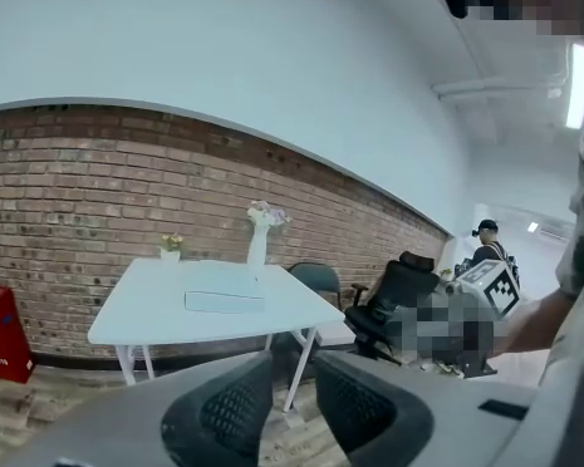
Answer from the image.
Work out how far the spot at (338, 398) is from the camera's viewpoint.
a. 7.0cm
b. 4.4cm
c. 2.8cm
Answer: a
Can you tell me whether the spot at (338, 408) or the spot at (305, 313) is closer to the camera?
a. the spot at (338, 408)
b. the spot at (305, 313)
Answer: a
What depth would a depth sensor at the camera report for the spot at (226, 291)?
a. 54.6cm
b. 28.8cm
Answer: a
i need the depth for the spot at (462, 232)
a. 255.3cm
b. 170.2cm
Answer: a
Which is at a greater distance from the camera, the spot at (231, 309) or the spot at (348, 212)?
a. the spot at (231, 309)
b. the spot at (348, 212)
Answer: b
